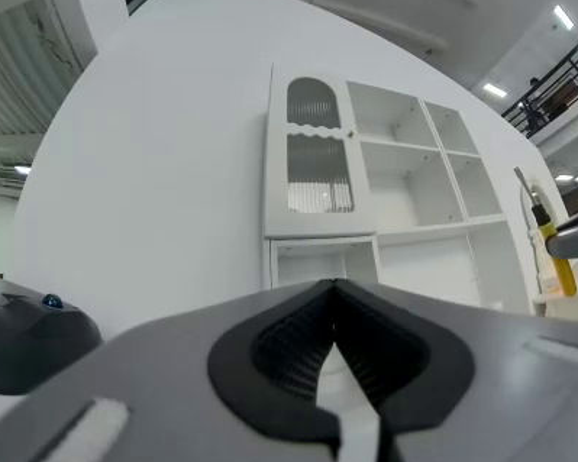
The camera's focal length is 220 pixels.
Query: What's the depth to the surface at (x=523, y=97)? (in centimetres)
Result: 248.5cm.
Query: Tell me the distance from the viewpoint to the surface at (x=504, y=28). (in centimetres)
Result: 200.0cm.
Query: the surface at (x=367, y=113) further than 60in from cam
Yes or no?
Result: No.
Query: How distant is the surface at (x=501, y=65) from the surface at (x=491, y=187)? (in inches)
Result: 231.7in.
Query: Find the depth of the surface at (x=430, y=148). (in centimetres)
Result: 69.9cm.
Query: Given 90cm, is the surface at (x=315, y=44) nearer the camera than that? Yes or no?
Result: No.
